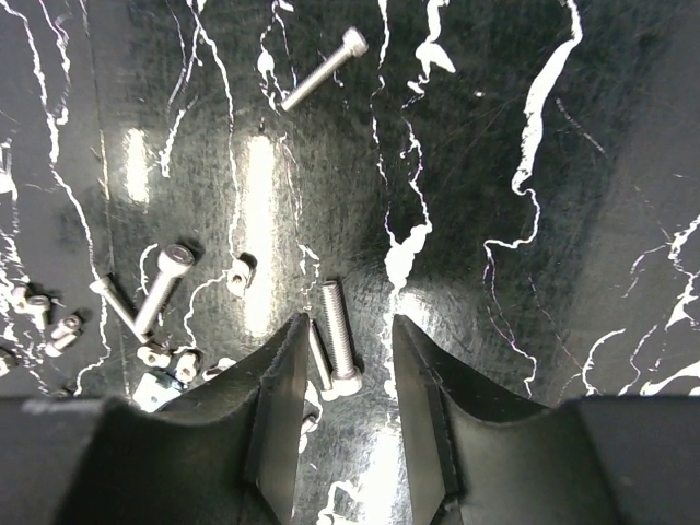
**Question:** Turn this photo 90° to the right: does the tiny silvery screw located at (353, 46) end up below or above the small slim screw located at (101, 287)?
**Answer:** below

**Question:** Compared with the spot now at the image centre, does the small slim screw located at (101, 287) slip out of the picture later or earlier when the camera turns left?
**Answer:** later

